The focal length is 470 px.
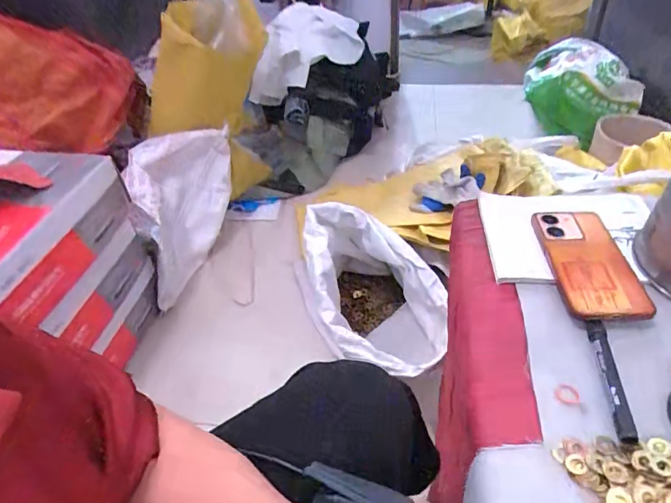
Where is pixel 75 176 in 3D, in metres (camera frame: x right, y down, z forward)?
(-0.427, -0.124, 0.802)

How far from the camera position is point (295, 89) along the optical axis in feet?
3.353

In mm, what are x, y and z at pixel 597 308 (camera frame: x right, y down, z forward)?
(240, 53, 411)

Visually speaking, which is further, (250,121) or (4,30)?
(250,121)

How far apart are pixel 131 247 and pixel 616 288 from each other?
807 mm

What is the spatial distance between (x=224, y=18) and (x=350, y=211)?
500 mm

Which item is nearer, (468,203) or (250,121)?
(468,203)

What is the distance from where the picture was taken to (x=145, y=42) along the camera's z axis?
1.099 meters

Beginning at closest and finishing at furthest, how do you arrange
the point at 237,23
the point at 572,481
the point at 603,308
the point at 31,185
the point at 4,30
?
1. the point at 572,481
2. the point at 603,308
3. the point at 31,185
4. the point at 4,30
5. the point at 237,23

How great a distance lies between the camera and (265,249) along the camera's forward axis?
3.620 ft

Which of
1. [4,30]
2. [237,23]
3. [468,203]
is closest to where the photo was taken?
[468,203]

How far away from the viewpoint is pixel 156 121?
4.580 ft

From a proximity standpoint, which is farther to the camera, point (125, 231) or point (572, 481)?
point (125, 231)

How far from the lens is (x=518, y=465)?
1.130 feet

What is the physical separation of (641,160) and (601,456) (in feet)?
2.066

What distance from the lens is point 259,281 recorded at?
1063mm

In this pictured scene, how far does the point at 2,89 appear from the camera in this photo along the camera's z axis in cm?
83.1

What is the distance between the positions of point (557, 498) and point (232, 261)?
869mm

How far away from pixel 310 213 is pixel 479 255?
315 mm

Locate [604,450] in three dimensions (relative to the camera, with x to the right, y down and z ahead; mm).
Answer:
(204, 151, 340)

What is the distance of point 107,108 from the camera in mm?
1025

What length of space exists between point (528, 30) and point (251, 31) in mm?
1134

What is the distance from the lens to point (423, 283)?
2.365ft
